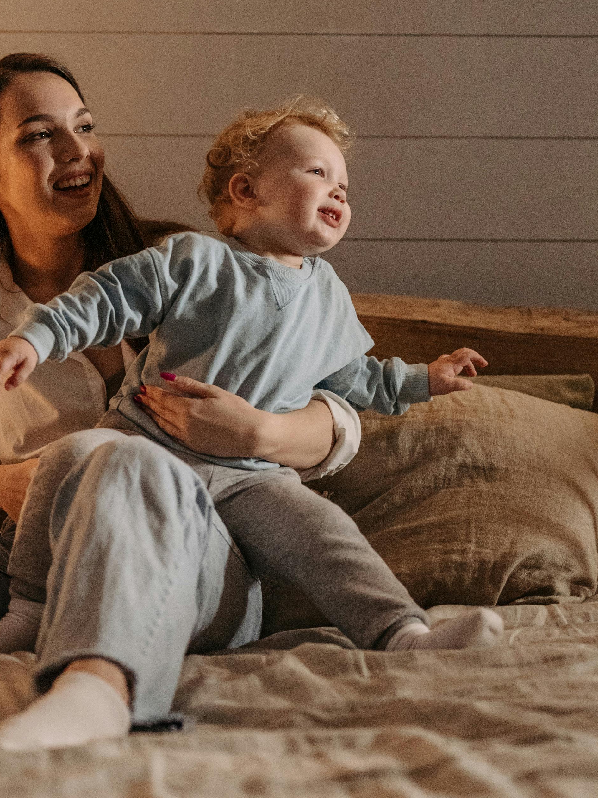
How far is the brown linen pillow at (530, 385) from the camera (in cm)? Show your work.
Edge pixels: (476, 382), (593, 382)
True size ≈ 17.8 cm
Size in pixels = 593 − 476 = 117 px
Focal length ≈ 1140 px
Depth = focal length × true size / size in pixels = 1140 × 17.8 / 117 = 173.4 cm
